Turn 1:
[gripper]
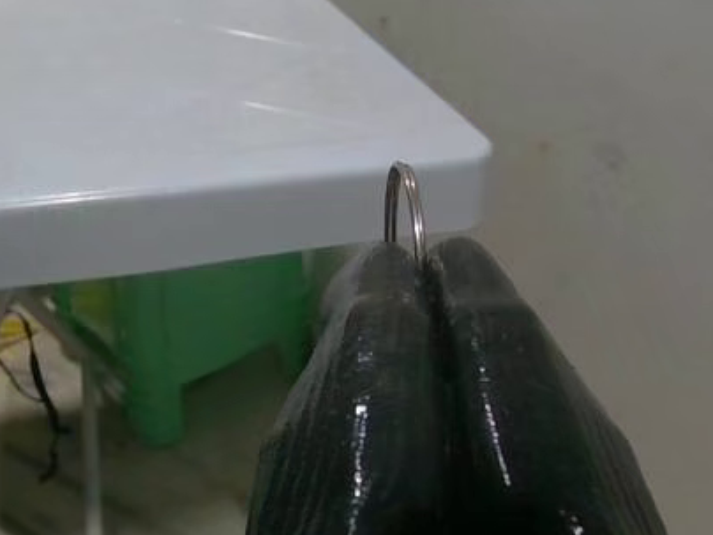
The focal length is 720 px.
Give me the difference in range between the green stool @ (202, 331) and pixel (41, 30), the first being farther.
18.2 inches
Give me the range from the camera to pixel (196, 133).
14.1 inches
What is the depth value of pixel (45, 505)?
37.6 inches
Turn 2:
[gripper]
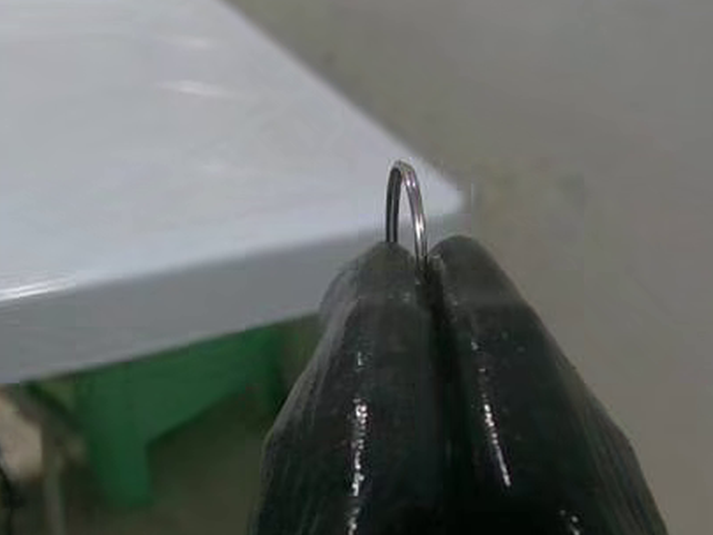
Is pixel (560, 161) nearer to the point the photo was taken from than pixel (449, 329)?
Nope
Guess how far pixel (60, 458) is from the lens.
38.1 inches
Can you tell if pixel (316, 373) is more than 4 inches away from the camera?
Nope
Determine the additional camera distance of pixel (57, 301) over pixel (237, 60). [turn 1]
20.0 inches
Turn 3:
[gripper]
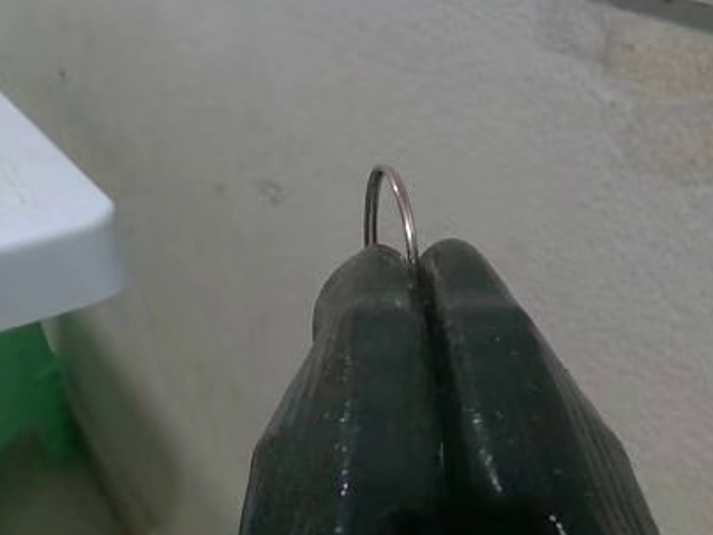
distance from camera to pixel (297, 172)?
16.7 inches
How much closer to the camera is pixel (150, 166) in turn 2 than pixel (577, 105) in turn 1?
4.1 inches
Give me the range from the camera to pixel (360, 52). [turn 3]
13.5 inches
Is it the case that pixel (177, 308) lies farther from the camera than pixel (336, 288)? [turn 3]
Yep
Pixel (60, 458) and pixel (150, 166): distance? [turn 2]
28.6 inches
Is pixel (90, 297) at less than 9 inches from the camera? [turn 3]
Nope
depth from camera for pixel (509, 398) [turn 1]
2.5 inches
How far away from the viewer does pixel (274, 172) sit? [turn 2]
14.7 inches
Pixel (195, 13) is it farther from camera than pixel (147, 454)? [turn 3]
Nope
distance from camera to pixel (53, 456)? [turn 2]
37.3 inches
